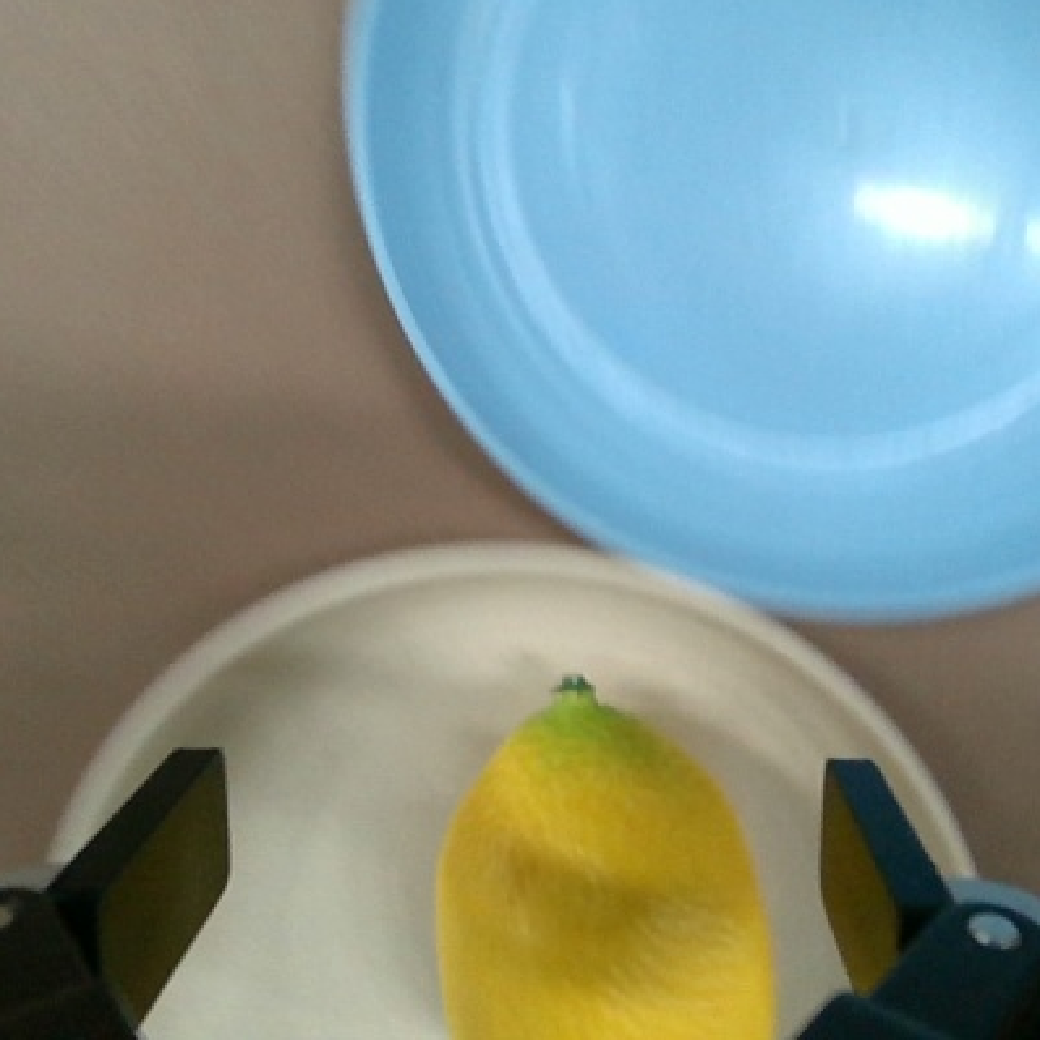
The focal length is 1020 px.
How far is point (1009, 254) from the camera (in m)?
0.205
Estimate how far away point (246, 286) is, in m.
0.219
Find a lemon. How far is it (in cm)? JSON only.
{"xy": [604, 868], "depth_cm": 17.7}
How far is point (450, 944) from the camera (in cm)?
18.5
